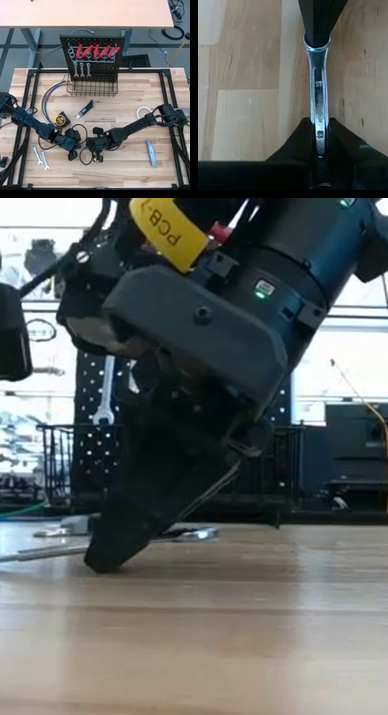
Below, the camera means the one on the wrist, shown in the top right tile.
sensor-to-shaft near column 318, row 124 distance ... 8.2 cm.
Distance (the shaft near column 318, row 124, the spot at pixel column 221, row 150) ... 5.2 cm.
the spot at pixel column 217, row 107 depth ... 9.2 cm.
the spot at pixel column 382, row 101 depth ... 8.5 cm.
